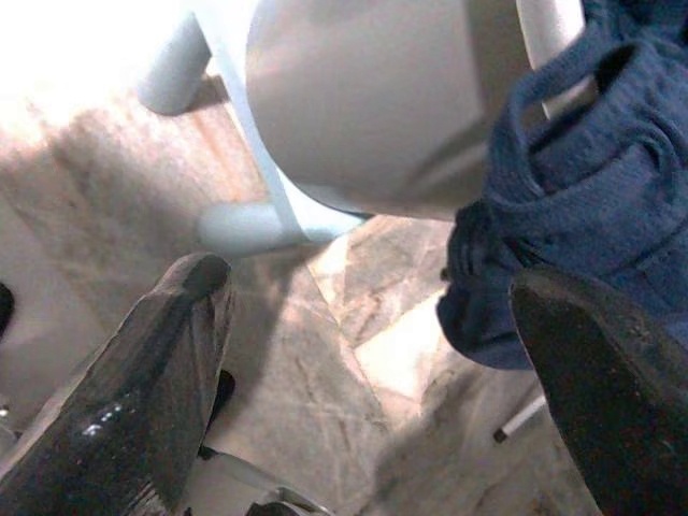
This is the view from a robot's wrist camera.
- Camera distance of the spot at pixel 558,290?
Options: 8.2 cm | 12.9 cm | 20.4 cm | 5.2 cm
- 8.2 cm
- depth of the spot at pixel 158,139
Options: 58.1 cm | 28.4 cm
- 58.1 cm
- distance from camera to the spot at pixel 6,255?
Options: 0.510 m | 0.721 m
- 0.510 m
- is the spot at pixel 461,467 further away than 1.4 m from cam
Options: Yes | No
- No
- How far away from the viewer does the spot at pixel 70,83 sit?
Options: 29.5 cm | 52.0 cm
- 52.0 cm
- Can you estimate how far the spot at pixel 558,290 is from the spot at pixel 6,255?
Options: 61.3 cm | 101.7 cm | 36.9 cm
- 61.3 cm
